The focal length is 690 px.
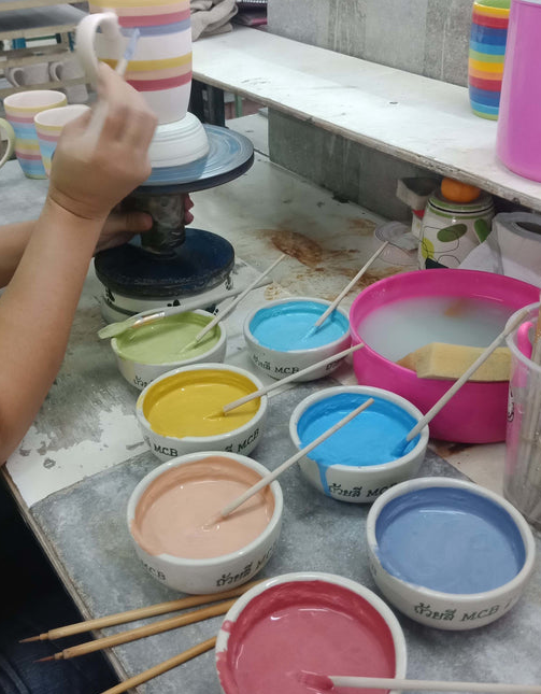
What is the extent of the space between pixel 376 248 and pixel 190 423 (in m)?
0.69

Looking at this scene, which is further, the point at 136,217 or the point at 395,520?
the point at 136,217

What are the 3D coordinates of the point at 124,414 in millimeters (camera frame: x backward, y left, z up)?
(-997, 213, -99)

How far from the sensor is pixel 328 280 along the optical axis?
1311 millimetres

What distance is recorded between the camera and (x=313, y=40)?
5.45 ft

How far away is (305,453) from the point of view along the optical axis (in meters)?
0.81

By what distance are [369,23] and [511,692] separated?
4.36 ft

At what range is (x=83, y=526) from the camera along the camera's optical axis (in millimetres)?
811

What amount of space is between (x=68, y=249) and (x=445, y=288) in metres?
0.58

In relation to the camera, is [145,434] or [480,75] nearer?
[145,434]

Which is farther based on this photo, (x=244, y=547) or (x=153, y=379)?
(x=153, y=379)

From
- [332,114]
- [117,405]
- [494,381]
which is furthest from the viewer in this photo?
[332,114]

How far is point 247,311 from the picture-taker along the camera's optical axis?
1229mm

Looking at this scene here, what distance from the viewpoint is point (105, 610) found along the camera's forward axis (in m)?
0.71

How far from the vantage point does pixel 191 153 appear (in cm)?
109

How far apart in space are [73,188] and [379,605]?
0.61m

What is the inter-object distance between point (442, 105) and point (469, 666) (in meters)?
0.95

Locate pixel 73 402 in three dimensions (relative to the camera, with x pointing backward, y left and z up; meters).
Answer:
(-1.02, 0.29, -0.08)

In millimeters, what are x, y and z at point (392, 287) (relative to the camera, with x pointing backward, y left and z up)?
(-1104, -193, 94)

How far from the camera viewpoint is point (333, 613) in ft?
2.18

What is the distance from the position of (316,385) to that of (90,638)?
0.49 meters

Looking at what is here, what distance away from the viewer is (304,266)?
4.48 ft

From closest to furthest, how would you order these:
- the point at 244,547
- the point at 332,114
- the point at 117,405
the point at 244,547 < the point at 117,405 < the point at 332,114
